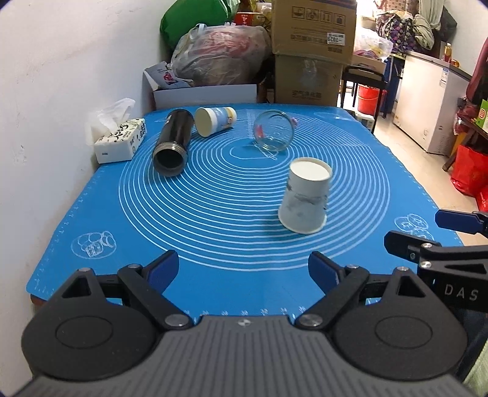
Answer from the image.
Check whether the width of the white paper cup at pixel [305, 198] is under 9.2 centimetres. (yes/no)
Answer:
Yes.
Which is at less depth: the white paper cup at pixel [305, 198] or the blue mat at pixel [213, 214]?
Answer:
Pretty sure it's the white paper cup.
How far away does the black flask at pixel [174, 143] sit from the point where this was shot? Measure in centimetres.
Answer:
I'd estimate 36.5 centimetres.
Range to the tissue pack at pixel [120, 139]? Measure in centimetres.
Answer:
41.6 centimetres, roughly.
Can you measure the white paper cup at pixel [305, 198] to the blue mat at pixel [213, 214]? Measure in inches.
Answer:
The distance is about 5.2 inches.
